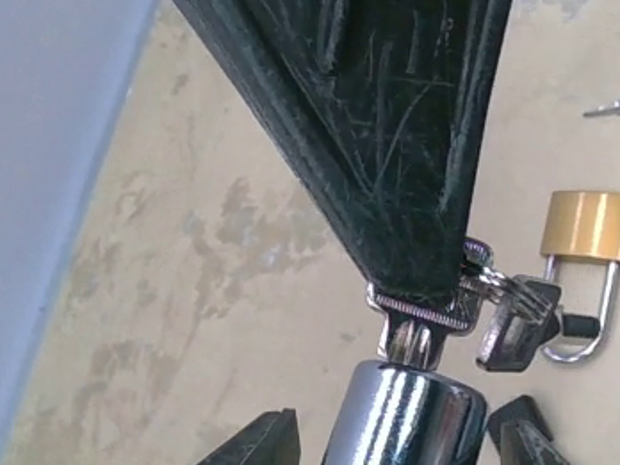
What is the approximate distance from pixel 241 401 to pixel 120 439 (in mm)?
123

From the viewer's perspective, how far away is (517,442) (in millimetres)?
122

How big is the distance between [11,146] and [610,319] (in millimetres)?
574

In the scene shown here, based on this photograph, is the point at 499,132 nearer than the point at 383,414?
No

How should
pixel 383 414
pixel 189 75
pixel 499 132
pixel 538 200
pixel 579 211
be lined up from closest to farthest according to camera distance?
pixel 383 414 → pixel 579 211 → pixel 538 200 → pixel 499 132 → pixel 189 75

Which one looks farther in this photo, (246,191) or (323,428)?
(246,191)

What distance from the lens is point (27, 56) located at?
2.579 feet

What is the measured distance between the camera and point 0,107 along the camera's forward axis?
2.518ft

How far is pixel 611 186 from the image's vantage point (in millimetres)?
491

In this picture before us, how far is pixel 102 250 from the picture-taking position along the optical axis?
75.4cm

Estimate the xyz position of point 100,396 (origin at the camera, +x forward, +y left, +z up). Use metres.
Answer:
(0.679, 0.175, -0.141)

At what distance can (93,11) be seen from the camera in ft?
2.763

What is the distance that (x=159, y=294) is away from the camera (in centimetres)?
68.8

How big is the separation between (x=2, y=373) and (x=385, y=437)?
735mm

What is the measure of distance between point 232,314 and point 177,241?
104mm

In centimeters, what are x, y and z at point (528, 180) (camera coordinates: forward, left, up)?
(52.9, -15.4, 3.7)

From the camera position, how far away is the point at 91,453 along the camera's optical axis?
0.661 meters
